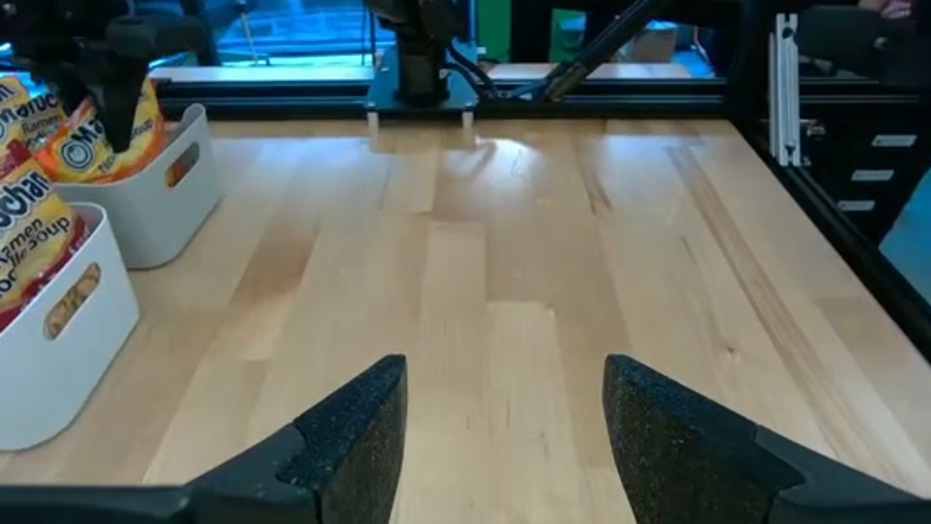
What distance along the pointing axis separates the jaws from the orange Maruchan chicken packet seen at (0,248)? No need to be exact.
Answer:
172mm
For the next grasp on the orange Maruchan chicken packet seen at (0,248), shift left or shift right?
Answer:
Left
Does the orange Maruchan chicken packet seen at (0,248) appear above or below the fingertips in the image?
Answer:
Above
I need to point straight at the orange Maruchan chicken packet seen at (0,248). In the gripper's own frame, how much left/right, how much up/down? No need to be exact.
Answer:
246mm left / 25mm down
